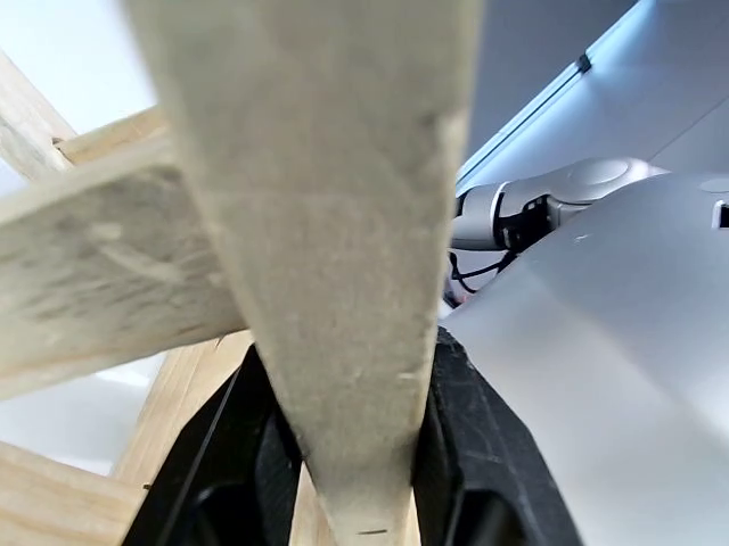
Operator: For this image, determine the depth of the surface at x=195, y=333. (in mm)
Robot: 65 mm
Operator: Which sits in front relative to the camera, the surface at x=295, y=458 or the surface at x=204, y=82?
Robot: The surface at x=204, y=82
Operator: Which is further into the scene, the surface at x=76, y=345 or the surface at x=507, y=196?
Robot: The surface at x=507, y=196
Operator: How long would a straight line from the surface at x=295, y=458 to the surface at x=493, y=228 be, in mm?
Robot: 325 mm
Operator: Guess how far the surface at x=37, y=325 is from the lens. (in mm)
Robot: 64 mm
